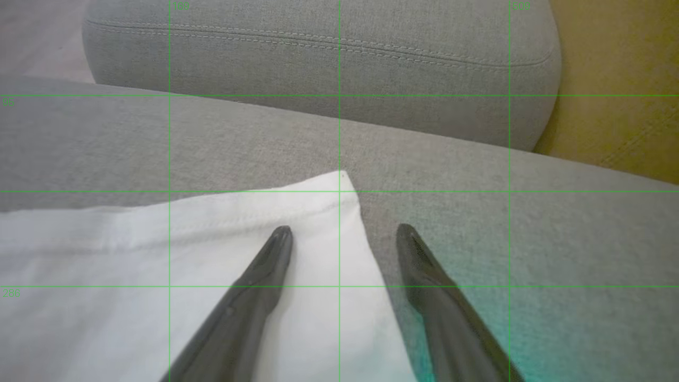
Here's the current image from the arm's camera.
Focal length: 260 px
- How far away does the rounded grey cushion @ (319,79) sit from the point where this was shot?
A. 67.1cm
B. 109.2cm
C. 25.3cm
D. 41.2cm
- C
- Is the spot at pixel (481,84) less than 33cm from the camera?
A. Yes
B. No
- A
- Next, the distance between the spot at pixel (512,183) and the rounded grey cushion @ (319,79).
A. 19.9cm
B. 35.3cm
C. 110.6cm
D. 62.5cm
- A
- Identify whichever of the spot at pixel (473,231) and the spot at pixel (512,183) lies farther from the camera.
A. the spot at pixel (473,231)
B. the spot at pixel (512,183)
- B
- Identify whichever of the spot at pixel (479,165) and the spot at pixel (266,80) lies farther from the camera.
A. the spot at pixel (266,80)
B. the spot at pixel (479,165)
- A
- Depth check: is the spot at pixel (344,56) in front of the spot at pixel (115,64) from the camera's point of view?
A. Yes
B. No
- A
